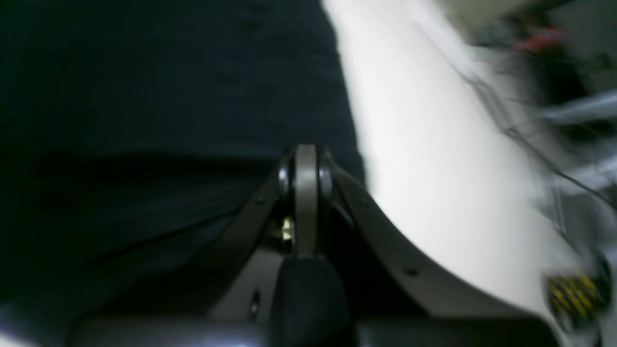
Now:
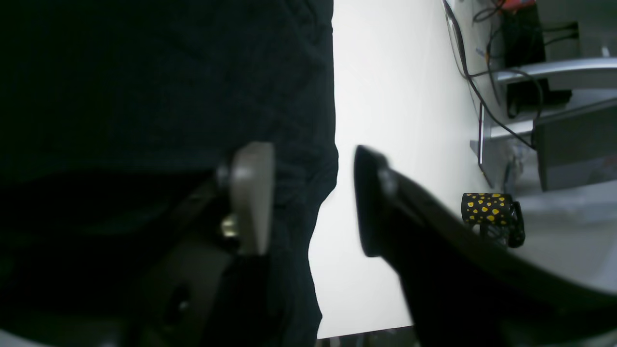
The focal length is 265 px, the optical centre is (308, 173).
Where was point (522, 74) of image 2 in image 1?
[569, 109]
